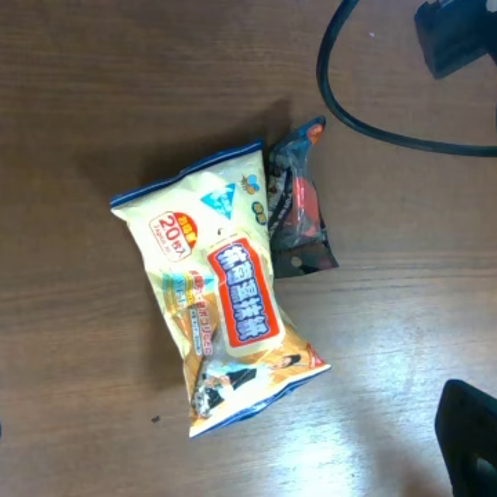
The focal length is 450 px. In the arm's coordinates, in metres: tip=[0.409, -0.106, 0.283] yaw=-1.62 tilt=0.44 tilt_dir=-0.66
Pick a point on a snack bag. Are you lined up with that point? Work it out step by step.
Snack bag: pixel (196, 216)
Going straight down, the gripper lands at: (128, 254)
Error right in the picture ~ 0.052 m
Error up in the picture ~ 0.034 m
Picture right, in the arm's axes = (cos(yaw), sin(yaw)) = (cos(-1.62), sin(-1.62)) = (-0.049, -0.999)
Picture up, in the arm's axes = (-sin(yaw), cos(yaw)) = (0.999, -0.049)
Move = error right * picture right + error up * picture up = 0.052 * (-0.049, -0.999) + 0.034 * (0.999, -0.049) = (0.031, -0.054) m
Goal = tip + move = (0.409, -0.106) + (0.031, -0.054) = (0.440, -0.160) m
Distance to move = sqrt(0.031**2 + (-0.054)**2) = 0.062 m
Lined up (within 0.02 m)? 0.062 >= 0.02, so no
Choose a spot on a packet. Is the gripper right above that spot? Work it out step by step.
Packet: pixel (297, 228)
Going straight down, the gripper lands at: (128, 254)
Error right in the picture ~ 0.139 m
Error up in the picture ~ 0.024 m
Picture right, in the arm's axes = (cos(yaw), sin(yaw)) = (cos(-1.62), sin(-1.62)) = (-0.049, -0.999)
Picture up, in the arm's axes = (-sin(yaw), cos(yaw)) = (0.999, -0.049)
Move = error right * picture right + error up * picture up = 0.139 * (-0.049, -0.999) + 0.024 * (0.999, -0.049) = (0.017, -0.140) m
Goal = tip + move = (0.409, -0.106) + (0.017, -0.140) = (0.426, -0.246) m
Distance to move = sqrt(0.017**2 + (-0.140)**2) = 0.141 m
Lined up (within 0.02 m)? 0.141 >= 0.02, so no
